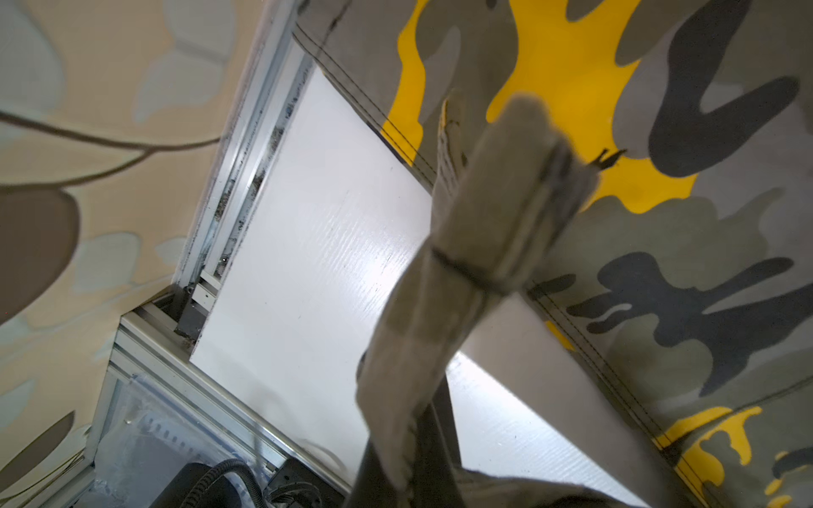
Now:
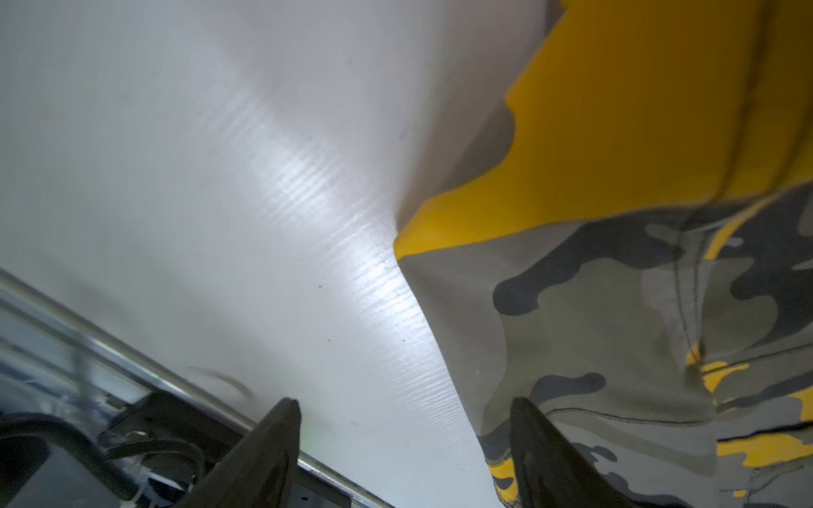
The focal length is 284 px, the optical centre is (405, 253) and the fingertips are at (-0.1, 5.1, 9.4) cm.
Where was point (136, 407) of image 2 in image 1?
[280, 469]
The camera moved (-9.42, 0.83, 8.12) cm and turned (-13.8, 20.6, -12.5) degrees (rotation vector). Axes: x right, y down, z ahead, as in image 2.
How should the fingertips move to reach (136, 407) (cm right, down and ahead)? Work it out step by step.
In image 1: (280, 469)
Lens distortion: small, but non-square pixels can throw off triangulation
Depth by eye ≈ 18.2 cm
Right of the camera ≈ -17.3 cm
Down from the camera ≈ 9.3 cm
From the fingertips = (right, down, depth) − fingertips = (-17.3, 9.3, 18.2) − (-0.1, 5.1, 9.4) = (-17.2, 4.2, 8.8) cm
Is that point where the fingertips would close? no
